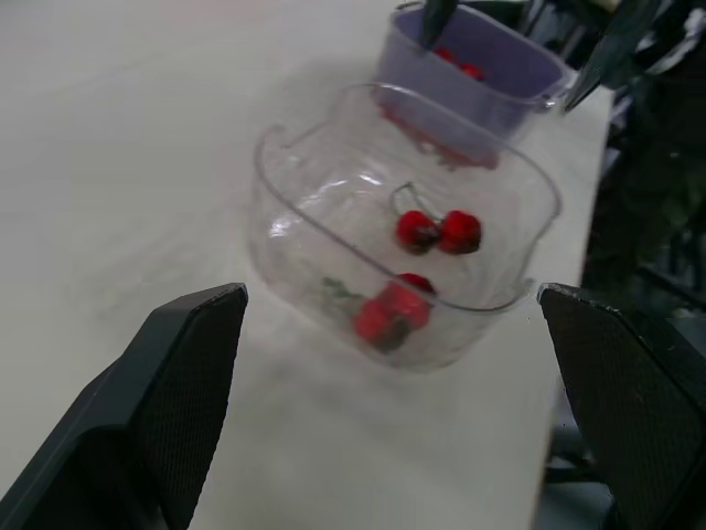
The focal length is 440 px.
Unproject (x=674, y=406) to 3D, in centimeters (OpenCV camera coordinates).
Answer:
(4.5, 2.0, 6.0)

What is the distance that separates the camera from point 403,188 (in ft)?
1.099

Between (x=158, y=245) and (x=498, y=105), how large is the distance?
26.8cm

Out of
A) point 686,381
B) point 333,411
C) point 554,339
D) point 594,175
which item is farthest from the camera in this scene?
point 594,175

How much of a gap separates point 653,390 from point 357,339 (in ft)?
0.576

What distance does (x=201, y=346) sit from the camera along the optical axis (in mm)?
73

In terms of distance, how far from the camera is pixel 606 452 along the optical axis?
0.075m

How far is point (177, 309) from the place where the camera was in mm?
76

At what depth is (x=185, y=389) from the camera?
67 millimetres

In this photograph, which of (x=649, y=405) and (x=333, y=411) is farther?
(x=333, y=411)

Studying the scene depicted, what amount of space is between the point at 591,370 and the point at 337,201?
0.243 m

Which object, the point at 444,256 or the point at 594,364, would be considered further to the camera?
the point at 444,256

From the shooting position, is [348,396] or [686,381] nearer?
[686,381]

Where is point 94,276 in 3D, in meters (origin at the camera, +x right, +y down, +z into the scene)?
(-0.131, 0.006, 0.219)

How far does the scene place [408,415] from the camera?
0.717 ft

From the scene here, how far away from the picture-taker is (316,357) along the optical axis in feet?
0.735

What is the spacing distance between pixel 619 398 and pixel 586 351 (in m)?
0.012

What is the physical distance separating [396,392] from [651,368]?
16.9cm

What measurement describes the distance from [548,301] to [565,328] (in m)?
0.010

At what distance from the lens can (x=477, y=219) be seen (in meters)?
0.307

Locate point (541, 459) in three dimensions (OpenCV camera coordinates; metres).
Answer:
(0.099, 0.103, 0.227)

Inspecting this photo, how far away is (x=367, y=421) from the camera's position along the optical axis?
21.0cm

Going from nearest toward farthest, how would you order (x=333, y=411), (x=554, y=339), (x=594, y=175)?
(x=554, y=339), (x=333, y=411), (x=594, y=175)
